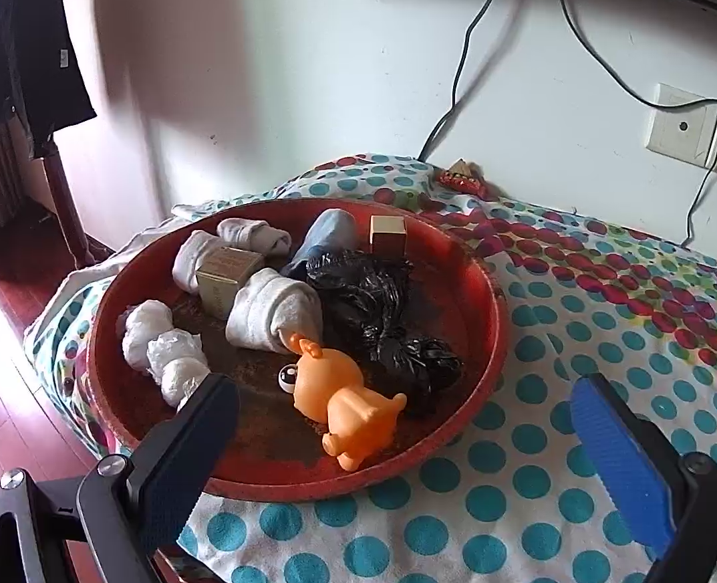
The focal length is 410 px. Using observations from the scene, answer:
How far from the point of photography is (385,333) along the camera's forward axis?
0.284m

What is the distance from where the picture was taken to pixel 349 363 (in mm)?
247

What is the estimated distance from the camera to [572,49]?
38.3 centimetres

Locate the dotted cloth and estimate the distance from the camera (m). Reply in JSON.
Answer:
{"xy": [541, 543], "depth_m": 0.190}

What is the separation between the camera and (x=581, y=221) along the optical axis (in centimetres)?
48.1

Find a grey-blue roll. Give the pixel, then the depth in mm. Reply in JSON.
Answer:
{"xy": [327, 232], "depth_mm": 366}

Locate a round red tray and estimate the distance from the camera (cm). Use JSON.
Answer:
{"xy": [478, 275], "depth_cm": 33.7}

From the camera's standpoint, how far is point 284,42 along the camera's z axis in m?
0.576

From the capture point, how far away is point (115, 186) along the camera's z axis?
1126 millimetres

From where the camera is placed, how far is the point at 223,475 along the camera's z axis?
23.4 centimetres

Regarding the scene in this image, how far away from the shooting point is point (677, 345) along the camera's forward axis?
30.0 cm

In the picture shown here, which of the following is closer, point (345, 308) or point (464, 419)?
point (464, 419)

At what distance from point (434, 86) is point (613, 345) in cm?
40.1

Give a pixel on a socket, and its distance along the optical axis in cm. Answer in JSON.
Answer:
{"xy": [701, 135], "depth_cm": 34.0}

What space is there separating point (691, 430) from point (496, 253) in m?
0.262

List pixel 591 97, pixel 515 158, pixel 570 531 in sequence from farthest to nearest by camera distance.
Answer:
pixel 515 158, pixel 591 97, pixel 570 531

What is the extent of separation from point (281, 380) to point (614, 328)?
11.57 inches

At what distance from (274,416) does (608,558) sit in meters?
0.236

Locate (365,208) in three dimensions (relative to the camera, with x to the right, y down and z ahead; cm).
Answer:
(0.7, -8.7, 43.3)

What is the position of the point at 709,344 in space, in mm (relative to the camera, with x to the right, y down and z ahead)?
(342, 61, 296)

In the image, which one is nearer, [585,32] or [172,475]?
[172,475]

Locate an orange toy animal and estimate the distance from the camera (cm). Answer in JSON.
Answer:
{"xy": [347, 399], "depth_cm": 22.6}
